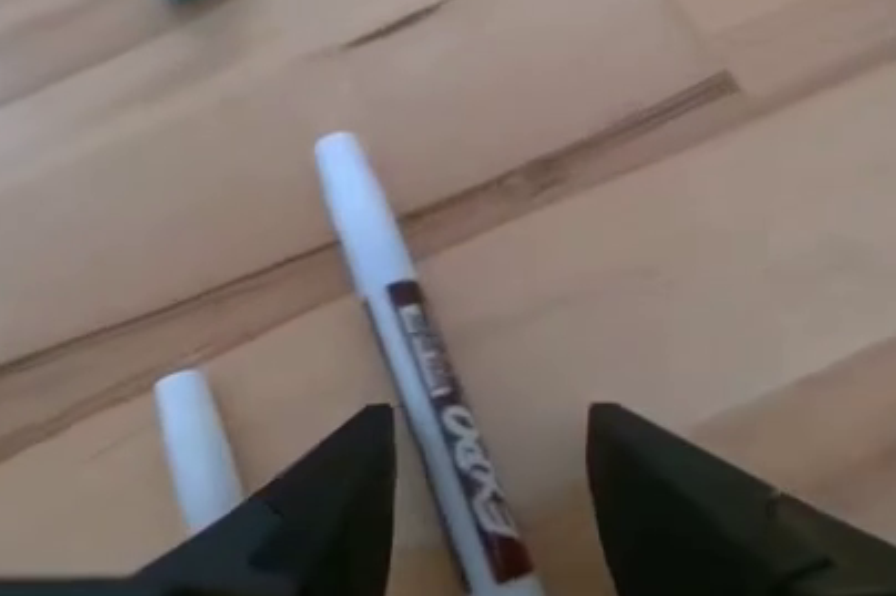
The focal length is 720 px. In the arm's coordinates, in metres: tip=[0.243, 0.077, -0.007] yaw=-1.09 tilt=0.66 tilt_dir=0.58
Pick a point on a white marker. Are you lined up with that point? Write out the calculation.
White marker: at (431, 404)
Going straight down, the gripper lands at: (498, 445)
Gap right in the image ≈ -0.011 m
Gap up in the image ≈ 0.006 m
Image right, in the arm's axes = (cos(yaw), sin(yaw)) = (cos(-1.09), sin(-1.09)) = (0.462, -0.887)
Image up, in the arm's axes = (-sin(yaw), cos(yaw)) = (0.887, 0.462)
Move = gap right · image right + gap up · image up = -0.011 · (0.462, -0.887) + 0.006 · (0.887, 0.462) = (0.000, 0.013) m
New position = tip + move = (0.243, 0.077) + (0.000, 0.013) = (0.243, 0.090) m
Length of the move = √(0.000² + 0.013²) = 0.013 m
Lined up (within 0.02 m)? 0.013 < 0.02, so yes
